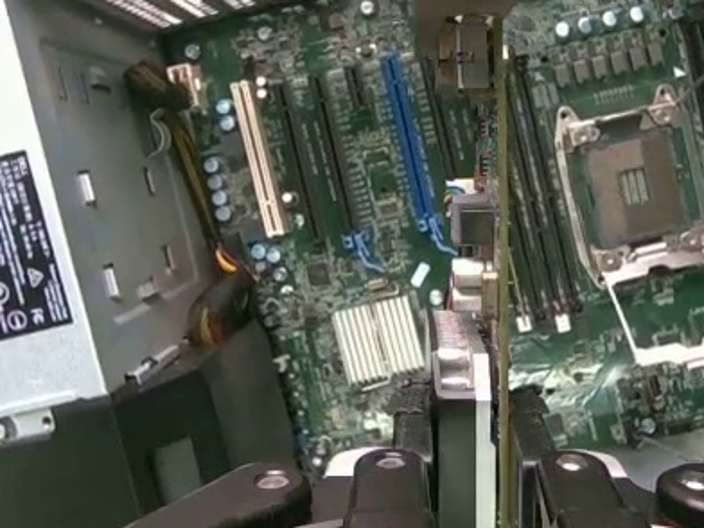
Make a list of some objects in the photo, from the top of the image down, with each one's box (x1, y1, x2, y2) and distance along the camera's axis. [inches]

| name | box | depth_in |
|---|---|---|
| blue PCIe slot | [383, 54, 435, 232] | 15.0 |
| black RAM slot | [418, 59, 469, 178] | 15.3 |
| black RAM slot | [508, 63, 582, 312] | 15.3 |
| black RAM slot | [309, 75, 361, 232] | 15.2 |
| black RAM slot | [275, 84, 325, 241] | 15.4 |
| black RAM slot | [510, 144, 551, 320] | 15.4 |
| silver heatsink | [332, 296, 426, 386] | 15.4 |

